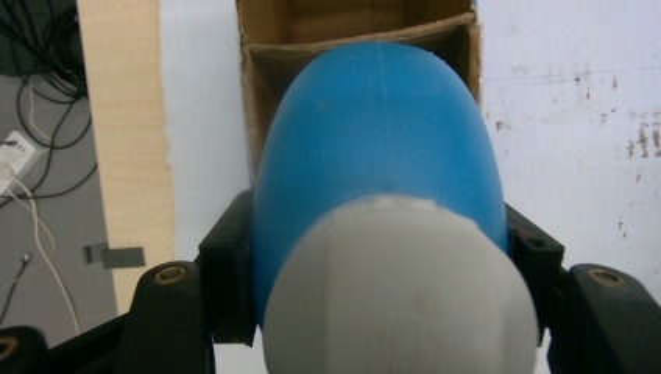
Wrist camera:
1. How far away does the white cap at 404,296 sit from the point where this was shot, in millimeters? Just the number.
51
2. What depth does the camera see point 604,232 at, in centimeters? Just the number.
30.6
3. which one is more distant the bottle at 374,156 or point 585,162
point 585,162
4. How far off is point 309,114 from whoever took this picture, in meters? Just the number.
0.077
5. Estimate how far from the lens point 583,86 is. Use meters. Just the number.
0.293
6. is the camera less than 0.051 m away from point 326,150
no
